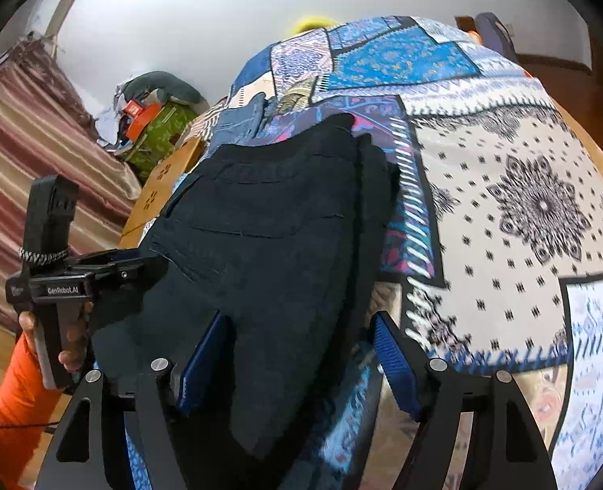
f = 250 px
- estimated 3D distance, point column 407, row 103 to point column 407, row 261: 23 cm
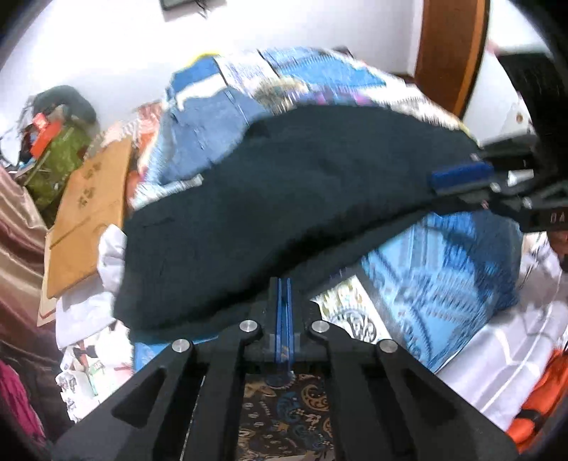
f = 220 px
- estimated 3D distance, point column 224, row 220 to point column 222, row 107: 40 cm
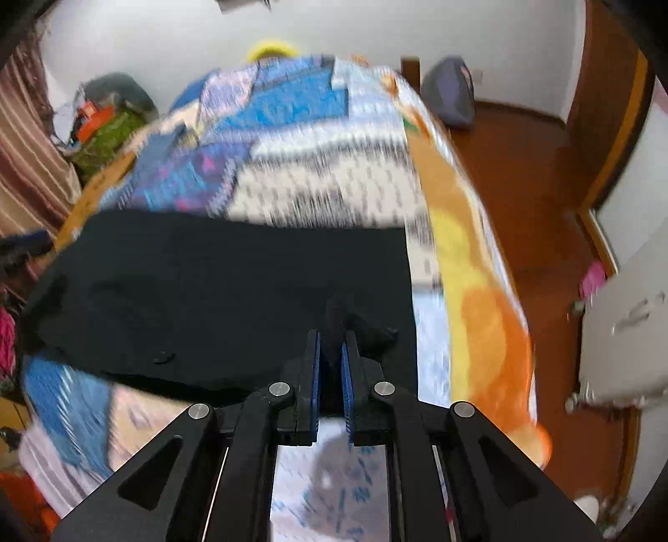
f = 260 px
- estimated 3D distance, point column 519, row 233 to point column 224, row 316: 111 cm
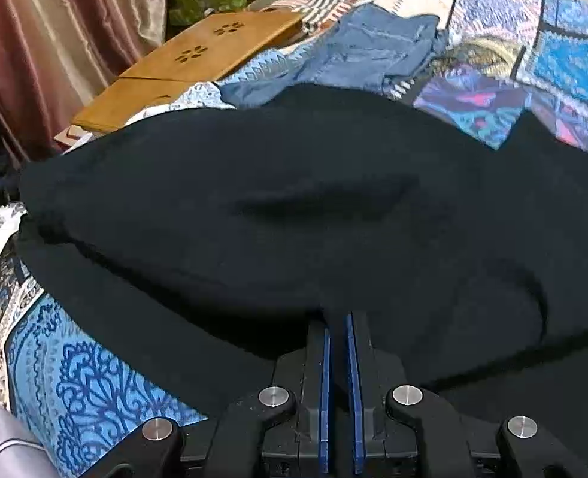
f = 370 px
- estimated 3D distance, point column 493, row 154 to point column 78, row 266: 25 cm
